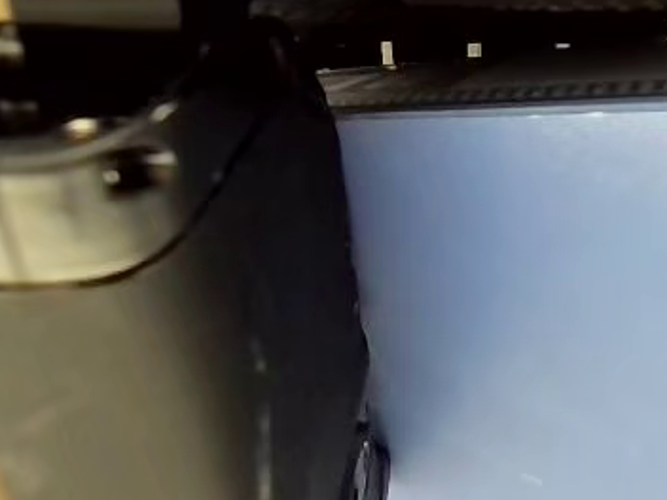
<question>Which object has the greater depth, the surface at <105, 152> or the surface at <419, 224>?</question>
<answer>The surface at <419, 224></answer>
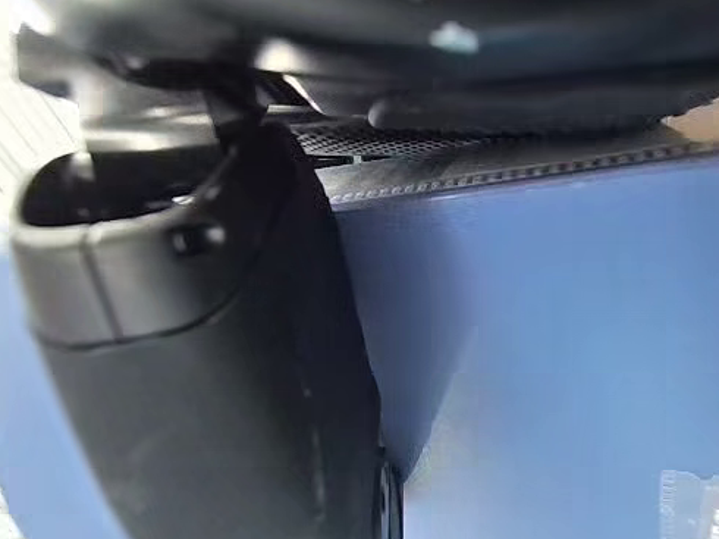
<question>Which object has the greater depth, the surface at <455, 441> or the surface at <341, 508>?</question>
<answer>The surface at <455, 441></answer>
